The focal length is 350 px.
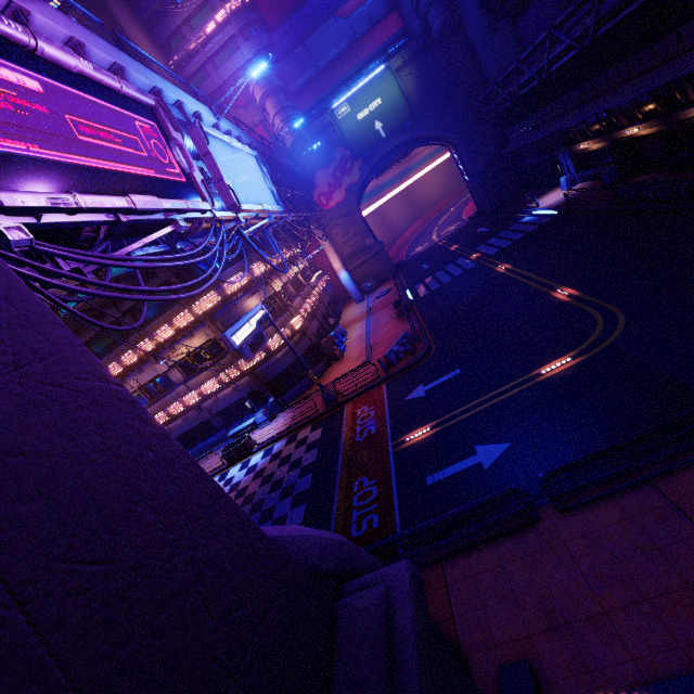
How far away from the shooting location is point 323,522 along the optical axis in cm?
1282

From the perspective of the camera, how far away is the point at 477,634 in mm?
7000

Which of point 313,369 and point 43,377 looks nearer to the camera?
point 43,377

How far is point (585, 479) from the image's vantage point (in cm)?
852

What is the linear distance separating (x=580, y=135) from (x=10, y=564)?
35.8 metres

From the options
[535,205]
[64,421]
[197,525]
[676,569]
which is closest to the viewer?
[64,421]

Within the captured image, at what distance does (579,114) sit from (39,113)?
2442 cm

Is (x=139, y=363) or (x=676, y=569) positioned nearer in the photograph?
(x=676, y=569)

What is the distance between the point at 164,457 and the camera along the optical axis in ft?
10.2

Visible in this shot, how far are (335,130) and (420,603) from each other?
42412 mm

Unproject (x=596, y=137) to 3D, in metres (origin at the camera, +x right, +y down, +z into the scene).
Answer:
(17.72, -14.87, 24.59)

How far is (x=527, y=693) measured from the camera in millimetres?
5633

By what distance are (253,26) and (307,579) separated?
195 feet

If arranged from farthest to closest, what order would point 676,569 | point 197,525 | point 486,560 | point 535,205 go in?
point 535,205 > point 486,560 > point 676,569 > point 197,525

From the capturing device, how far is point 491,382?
548 inches

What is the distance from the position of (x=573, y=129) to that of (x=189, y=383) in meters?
34.4

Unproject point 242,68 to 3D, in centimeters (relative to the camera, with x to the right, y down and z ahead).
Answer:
(-1344, -3572, 4456)

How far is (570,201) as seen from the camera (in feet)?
82.6

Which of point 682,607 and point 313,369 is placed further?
point 313,369

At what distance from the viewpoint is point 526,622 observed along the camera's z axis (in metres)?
6.70

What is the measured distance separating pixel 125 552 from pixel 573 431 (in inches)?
431

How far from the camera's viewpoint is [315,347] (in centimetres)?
2730

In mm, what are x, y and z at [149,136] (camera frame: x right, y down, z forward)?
(-4941, -5266, 8664)
